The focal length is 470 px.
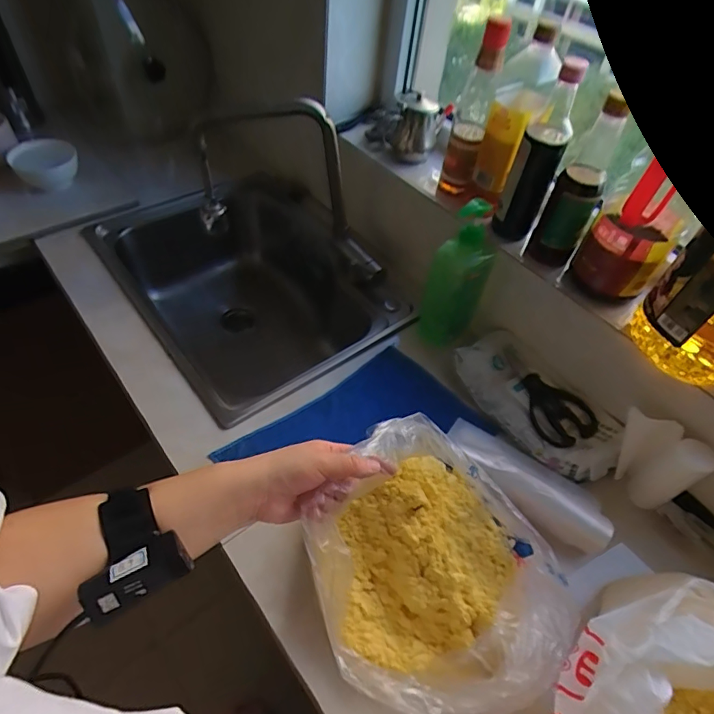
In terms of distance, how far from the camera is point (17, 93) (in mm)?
1128

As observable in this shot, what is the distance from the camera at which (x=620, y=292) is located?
0.663 meters

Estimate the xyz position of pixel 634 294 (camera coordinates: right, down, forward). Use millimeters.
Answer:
(397, -90, 674)

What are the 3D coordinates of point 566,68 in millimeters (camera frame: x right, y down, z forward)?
(268, -369, 603)

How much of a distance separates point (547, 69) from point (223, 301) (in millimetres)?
803

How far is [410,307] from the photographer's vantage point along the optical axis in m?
0.904

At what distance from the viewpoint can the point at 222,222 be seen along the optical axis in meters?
0.882

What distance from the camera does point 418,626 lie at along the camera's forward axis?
53.1cm

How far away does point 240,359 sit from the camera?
0.960 meters

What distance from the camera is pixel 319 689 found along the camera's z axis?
0.516m

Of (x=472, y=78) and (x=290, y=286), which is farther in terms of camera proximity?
(x=290, y=286)

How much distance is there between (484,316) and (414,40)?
56.5 cm

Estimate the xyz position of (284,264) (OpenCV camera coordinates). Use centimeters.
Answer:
(-17.9, -22.8, 116.0)

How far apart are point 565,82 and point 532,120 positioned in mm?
67

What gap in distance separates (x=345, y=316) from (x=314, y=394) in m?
0.336

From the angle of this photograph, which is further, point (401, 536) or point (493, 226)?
point (493, 226)

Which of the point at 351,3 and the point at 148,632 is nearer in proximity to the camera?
the point at 351,3

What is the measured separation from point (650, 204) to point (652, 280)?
0.121 m

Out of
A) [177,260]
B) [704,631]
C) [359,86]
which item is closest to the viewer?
[704,631]

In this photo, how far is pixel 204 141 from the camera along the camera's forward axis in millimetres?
730

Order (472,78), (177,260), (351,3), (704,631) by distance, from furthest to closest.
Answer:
1. (177,260)
2. (351,3)
3. (472,78)
4. (704,631)

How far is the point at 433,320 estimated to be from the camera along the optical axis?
828 millimetres

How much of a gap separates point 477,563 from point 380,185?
735mm
